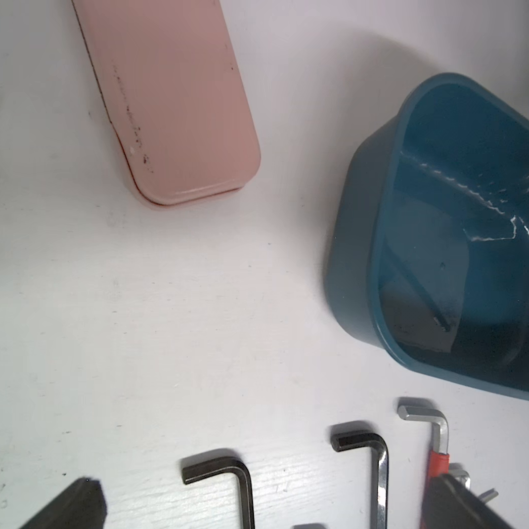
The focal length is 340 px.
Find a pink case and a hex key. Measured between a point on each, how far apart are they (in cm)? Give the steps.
Pink case: pixel (159, 45), depth ≈ 16.9 cm
Hex key: pixel (223, 464), depth ≈ 20.9 cm
Gap in the image plane ≈ 21.4 cm
Depth gap = 20.9 - 16.9 = 4.0 cm
Total distance = √(gap in the image plane² + depth gap²) = √(21.4² + 4.0²) = 21.8 cm
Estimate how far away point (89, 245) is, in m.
0.184
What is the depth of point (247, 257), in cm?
21.9
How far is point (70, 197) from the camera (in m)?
0.180
